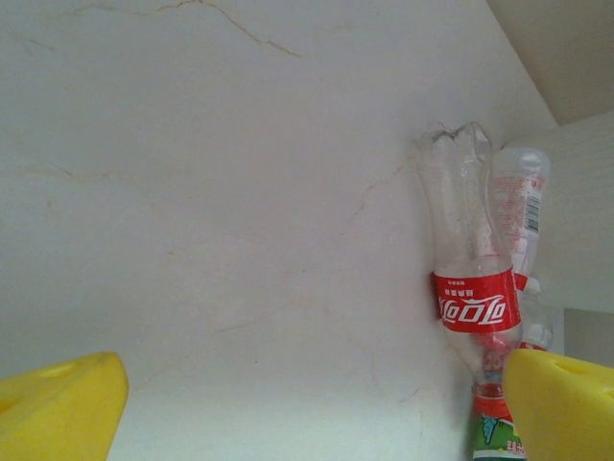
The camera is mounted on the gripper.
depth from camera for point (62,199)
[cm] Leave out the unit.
14.2
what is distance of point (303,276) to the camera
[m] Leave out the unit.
0.224
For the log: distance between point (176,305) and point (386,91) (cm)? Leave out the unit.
23.1
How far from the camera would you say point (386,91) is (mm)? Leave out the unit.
301
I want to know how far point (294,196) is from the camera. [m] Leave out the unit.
0.224
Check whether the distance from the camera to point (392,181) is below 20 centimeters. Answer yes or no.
No.
